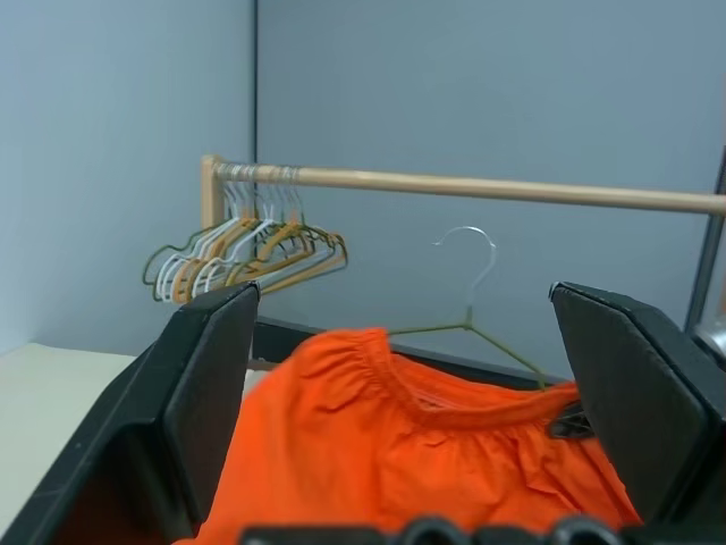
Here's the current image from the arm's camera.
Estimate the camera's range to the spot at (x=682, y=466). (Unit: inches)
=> Somewhere near 2.6 inches.
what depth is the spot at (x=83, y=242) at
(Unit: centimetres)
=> Close to 78.9 centimetres.
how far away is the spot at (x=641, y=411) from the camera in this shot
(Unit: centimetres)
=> Approximately 7.4 centimetres.
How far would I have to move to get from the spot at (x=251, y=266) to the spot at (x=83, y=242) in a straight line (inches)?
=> It's about 14.6 inches.
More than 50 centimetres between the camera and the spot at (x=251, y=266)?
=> Yes.
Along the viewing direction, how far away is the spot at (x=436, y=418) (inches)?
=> About 13.6 inches from the camera.
